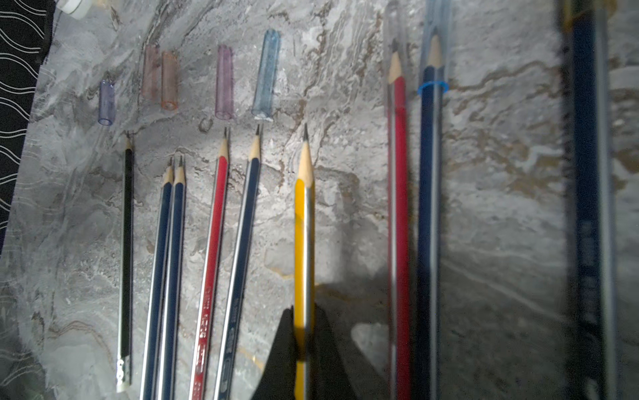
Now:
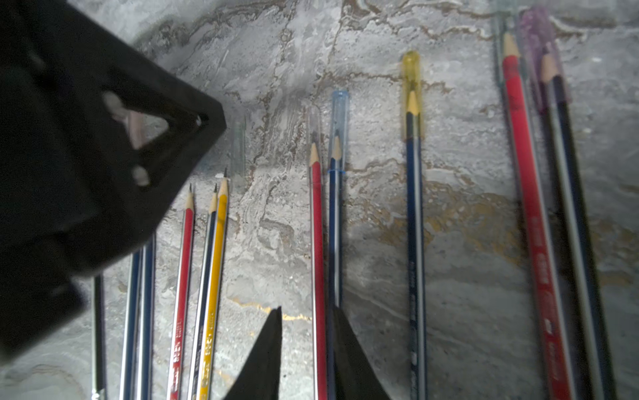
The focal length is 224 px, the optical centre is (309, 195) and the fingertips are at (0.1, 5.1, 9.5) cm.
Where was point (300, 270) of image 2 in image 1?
[368, 234]
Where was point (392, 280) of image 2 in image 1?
[533, 254]
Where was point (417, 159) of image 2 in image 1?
[600, 50]
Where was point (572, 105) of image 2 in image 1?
out of view
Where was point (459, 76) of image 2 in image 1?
out of view
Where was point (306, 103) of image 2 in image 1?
[381, 6]
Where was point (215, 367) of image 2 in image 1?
[247, 351]
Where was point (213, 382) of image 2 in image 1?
[245, 369]
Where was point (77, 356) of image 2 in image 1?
[107, 317]
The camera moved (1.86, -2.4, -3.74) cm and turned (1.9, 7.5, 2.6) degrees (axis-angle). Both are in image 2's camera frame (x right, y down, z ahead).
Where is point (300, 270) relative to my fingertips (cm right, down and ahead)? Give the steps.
Match in image 1: (368, 234)
Lens distortion: small
Corrected for the turn = (368, 234) rotated by (-1.9, -7.5, -2.6) degrees = (340, 239)
Shift in x = 340 - 300 = 40 px
Pixels from centre = 340 - 309 = 31 px
Depth = (focal length * move right - pixels from centre * move ahead) / shift = (224 * 1.86 - 31 * (-3.74)) / 40 = (416.64 - (-115.94)) / 40 = 532.58 / 40 = 13.3 cm
Right of the camera ~ -0.5 cm
Down from the camera ~ 4.1 cm
Offset = (right, down, depth) - fingertips = (-0.5, 4.1, 13.3) - (0.1, 5.1, 9.5) = (-0.6, -1.0, 3.8) cm
Between the fingers? no
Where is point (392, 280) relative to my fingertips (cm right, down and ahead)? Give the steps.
Match in image 1: (533, 254)
Lens distortion: small
Corrected for the turn = (533, 254) rotated by (-1.9, -7.5, -2.6) degrees = (485, 246)
Shift in x = 485 - 392 = 93 px
Pixels from centre = 485 - 309 = 176 px
Depth = (focal length * move right - pixels from centre * move ahead) / shift = (224 * 1.86 - 176 * (-3.74)) / 93 = (416.64 - (-658.24)) / 93 = 1074.88 / 93 = 11.6 cm
Right of the camera ~ 4.3 cm
Down from the camera ~ 4.1 cm
Offset = (right, down, depth) - fingertips = (4.3, 4.1, 11.6) - (0.1, 5.1, 9.5) = (4.2, -1.0, 2.1) cm
Between the fingers? no
